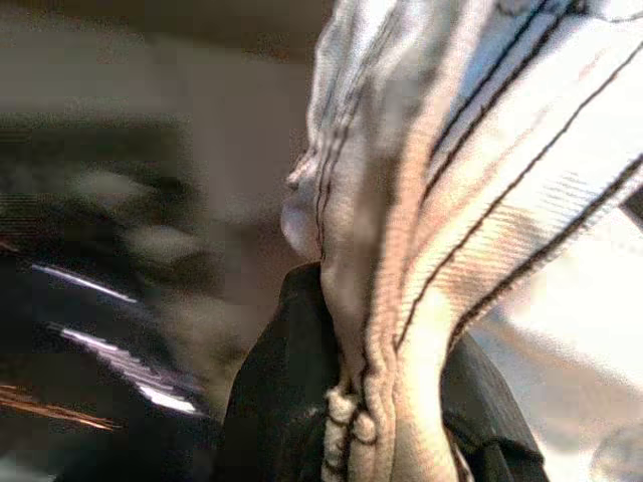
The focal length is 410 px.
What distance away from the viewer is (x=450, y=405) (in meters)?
0.060

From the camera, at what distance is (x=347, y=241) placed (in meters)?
0.064

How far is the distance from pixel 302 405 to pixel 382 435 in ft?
0.037

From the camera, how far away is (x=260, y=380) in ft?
0.203

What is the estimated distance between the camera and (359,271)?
0.061m

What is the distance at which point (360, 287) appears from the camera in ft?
0.200

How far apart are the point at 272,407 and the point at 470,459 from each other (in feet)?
0.096

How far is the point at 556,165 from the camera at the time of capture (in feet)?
0.182

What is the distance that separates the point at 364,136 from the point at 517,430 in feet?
0.166

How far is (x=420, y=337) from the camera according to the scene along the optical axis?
0.058 metres

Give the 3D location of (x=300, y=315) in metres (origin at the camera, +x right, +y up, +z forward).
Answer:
(-0.004, -0.012, 0.067)

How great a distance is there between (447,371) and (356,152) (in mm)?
38

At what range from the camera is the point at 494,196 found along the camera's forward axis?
5.7cm

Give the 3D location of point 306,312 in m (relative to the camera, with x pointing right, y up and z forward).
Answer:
(-0.003, -0.012, 0.067)

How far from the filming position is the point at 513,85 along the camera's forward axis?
58 millimetres

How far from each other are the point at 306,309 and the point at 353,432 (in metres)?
0.020

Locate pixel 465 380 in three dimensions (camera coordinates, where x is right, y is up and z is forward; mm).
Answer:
(22, -22, 64)
